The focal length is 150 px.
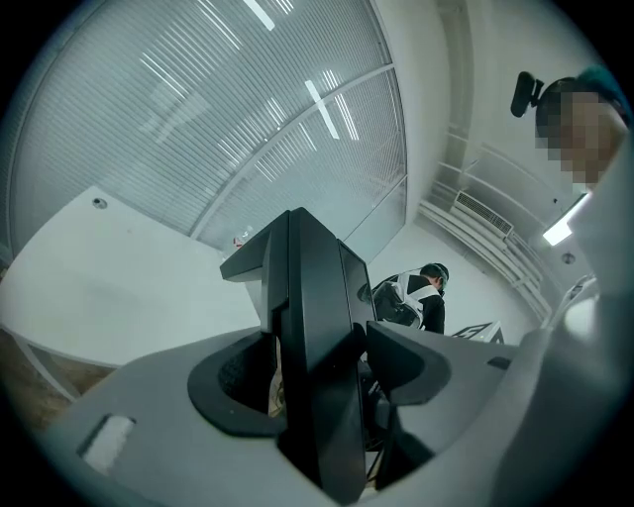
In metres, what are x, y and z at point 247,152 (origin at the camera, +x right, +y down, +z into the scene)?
(-0.336, -0.473, 0.591)

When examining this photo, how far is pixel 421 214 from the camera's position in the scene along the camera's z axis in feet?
8.198

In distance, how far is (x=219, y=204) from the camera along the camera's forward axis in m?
0.622

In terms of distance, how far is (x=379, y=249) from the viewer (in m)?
2.332

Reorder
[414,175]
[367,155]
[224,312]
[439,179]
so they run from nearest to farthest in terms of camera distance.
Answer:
[224,312] < [367,155] < [414,175] < [439,179]

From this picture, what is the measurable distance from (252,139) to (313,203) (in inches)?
22.10

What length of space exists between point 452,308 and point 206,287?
9.780 feet

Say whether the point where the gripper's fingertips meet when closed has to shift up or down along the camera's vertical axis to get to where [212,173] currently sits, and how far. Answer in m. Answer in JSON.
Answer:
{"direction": "up", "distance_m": 0.416}

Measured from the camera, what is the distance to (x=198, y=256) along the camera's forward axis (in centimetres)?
58.5

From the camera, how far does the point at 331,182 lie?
988mm

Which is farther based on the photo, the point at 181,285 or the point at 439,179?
the point at 439,179

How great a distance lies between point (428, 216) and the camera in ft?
7.224

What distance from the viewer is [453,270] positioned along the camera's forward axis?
2.010 m

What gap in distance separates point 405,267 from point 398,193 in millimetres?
1253

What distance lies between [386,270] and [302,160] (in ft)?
6.990

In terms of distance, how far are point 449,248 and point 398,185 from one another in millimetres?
1684

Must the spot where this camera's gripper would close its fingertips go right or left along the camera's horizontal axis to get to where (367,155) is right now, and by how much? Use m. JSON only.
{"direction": "right", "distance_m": 0.368}

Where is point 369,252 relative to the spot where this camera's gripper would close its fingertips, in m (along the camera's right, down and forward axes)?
(0.748, -0.063, 2.009)

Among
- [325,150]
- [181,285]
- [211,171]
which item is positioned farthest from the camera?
[325,150]

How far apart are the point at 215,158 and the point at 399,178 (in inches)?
67.28

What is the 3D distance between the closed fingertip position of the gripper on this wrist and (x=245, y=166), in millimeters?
740

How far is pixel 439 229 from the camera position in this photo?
2323 millimetres

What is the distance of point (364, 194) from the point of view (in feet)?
4.151

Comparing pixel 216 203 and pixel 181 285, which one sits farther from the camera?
pixel 216 203

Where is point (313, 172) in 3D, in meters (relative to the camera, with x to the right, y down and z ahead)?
(-0.030, -0.497, 0.862)

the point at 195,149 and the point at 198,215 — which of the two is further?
the point at 198,215

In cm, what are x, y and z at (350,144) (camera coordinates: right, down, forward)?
(21.4, -73.2, 86.5)
